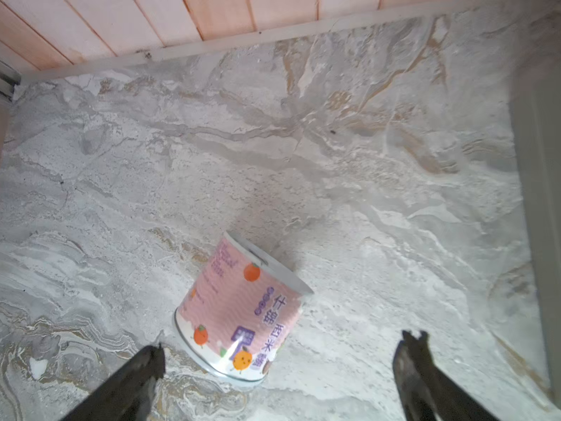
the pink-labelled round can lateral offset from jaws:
Left: 2.0 centimetres
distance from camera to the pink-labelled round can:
13.5 centimetres
